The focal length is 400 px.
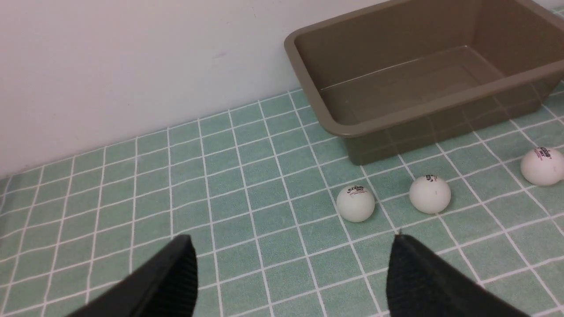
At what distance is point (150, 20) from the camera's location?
0.499 meters

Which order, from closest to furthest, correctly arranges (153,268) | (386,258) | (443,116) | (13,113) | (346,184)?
(153,268), (386,258), (443,116), (346,184), (13,113)

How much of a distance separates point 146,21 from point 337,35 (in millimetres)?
251

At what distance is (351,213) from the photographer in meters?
0.413

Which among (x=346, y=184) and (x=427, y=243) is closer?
(x=427, y=243)

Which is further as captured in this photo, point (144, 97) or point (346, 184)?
point (144, 97)

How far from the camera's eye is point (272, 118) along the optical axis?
0.577 meters

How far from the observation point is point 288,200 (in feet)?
1.543

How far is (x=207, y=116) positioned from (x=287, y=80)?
5.32 inches

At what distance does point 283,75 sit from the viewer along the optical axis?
601mm

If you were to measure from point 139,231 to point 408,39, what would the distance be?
1.484 ft

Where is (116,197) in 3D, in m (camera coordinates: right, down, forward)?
(-0.221, 0.044, 0.528)

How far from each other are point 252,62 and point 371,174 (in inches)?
9.44

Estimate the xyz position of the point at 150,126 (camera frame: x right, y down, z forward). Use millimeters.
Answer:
(-203, -57, 608)

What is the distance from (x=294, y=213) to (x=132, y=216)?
0.677 feet

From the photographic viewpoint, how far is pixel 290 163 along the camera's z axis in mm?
511

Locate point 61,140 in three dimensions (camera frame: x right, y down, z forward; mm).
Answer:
(-328, -34, 590)

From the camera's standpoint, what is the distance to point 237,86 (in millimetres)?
596

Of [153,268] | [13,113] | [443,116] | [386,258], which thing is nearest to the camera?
[153,268]

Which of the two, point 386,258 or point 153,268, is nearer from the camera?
point 153,268

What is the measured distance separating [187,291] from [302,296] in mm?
299

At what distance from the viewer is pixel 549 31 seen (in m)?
0.460

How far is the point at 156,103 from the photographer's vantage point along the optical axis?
0.584 metres
